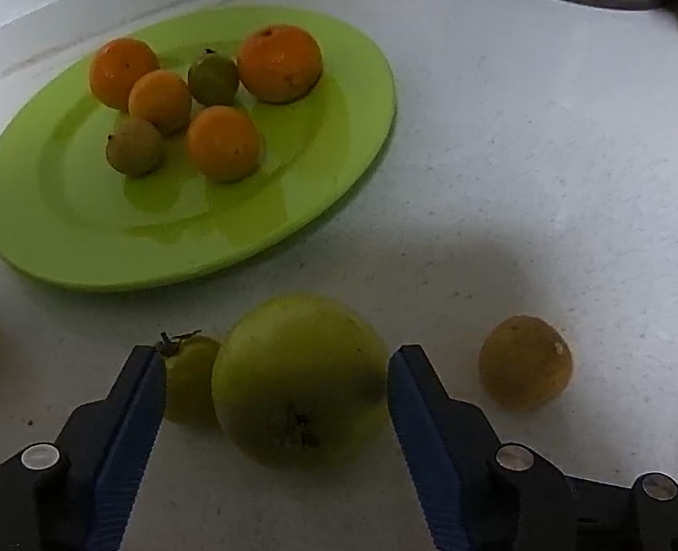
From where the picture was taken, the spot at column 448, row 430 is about 9.2 centimetres away.
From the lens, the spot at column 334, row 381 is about 12.5 centimetres away.
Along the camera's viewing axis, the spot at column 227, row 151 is 20.6 centimetres out.
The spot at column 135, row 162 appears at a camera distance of 21.9 centimetres.
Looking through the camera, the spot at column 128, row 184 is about 23.0 centimetres away.
